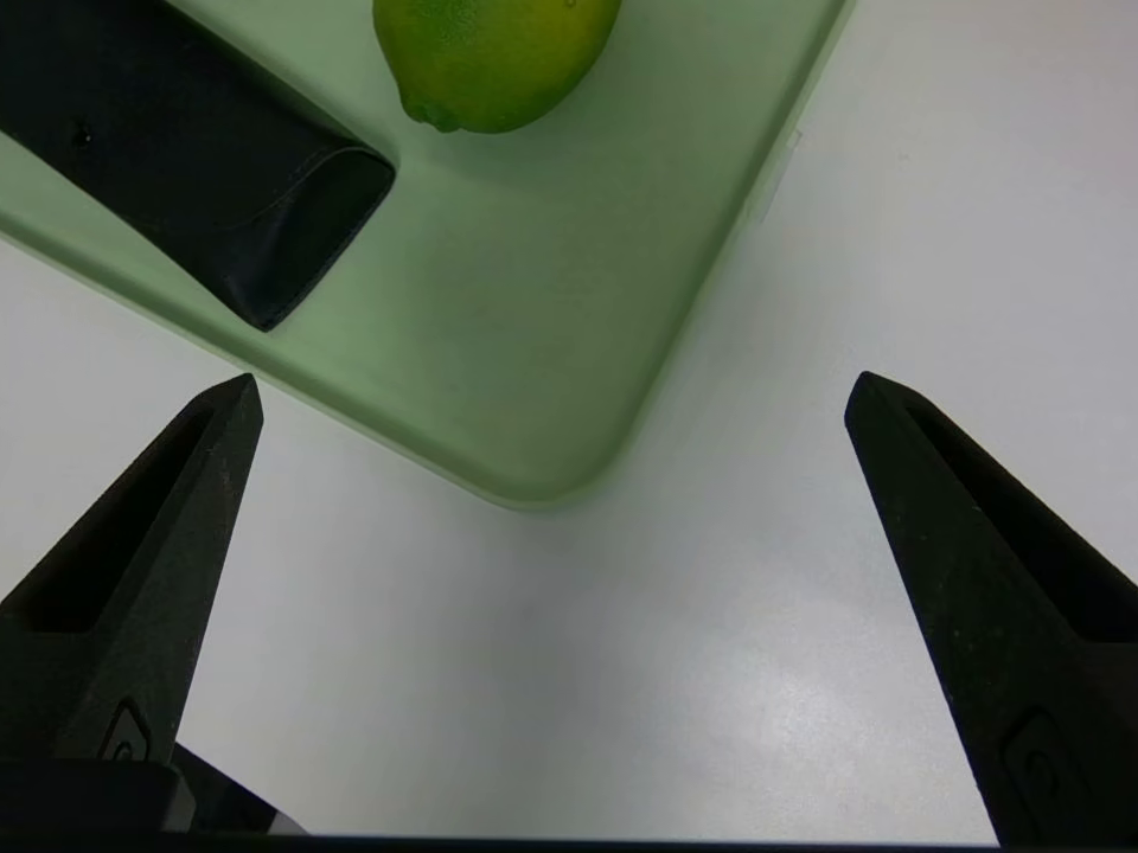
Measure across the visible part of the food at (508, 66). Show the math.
Actual size ≈ 5.5 cm
Opposite edges: (390, 66), (590, 66)
Size in pixels = 590 − 390 = 200 px
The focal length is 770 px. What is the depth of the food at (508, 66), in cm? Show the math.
Distance = focal length × actual size / size in pixels = 770 × 5.5 / 200 = 21.2 cm
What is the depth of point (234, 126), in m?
0.232
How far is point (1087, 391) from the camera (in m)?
0.213
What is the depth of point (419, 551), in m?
0.261
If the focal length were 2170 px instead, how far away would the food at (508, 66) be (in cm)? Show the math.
Distance = focal length × actual size / size in pixels = 2170 × 5.5 / 200 = 59.7 cm
